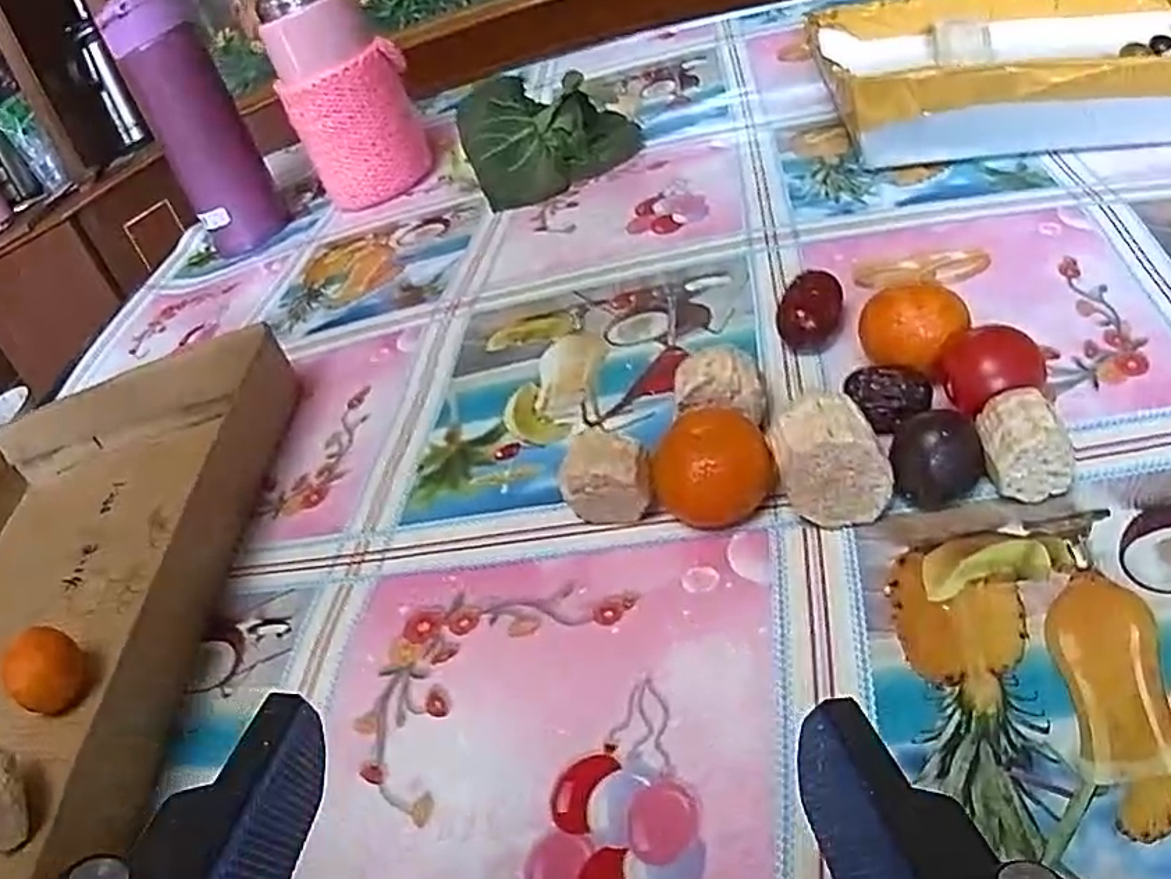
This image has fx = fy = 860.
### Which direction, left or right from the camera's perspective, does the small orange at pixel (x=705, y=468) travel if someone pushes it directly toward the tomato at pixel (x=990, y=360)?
right

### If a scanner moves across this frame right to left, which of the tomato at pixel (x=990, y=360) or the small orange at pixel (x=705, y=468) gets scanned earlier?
the tomato

